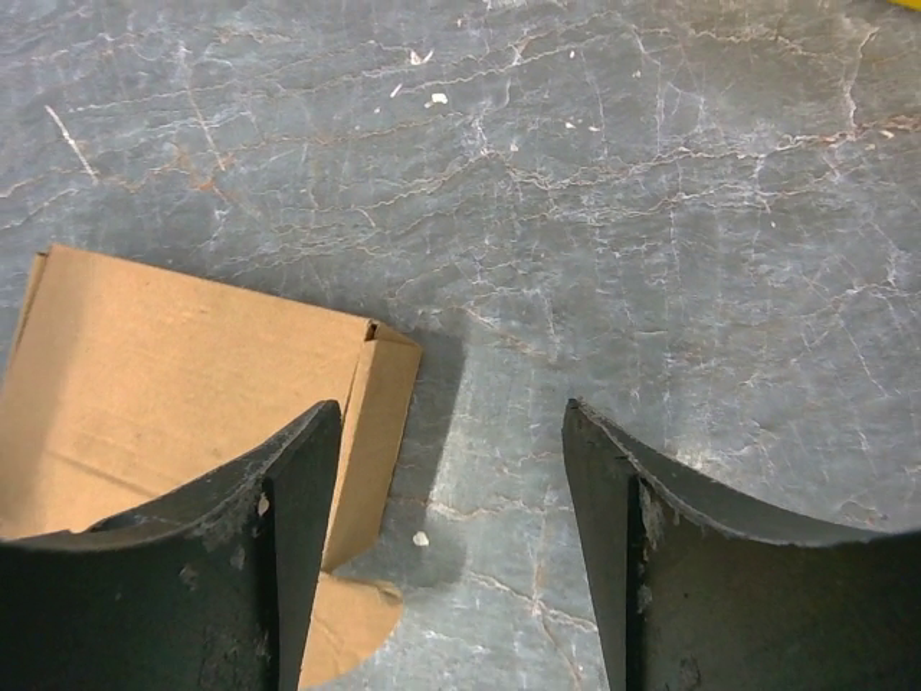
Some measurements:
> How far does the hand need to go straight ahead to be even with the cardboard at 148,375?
about 5.8 centimeters
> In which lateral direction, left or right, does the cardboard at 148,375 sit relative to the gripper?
left
